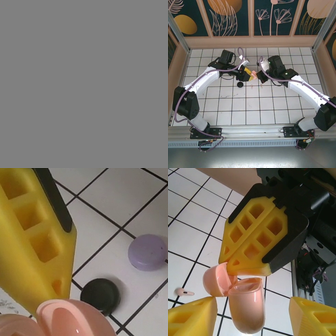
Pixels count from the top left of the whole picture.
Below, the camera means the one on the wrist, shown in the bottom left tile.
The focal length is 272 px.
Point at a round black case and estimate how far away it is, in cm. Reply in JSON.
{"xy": [99, 295], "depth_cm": 32.6}
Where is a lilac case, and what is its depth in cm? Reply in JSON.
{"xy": [147, 252], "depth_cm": 33.3}
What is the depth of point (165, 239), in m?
0.358
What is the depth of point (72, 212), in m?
0.408
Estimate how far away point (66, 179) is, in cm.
43.9
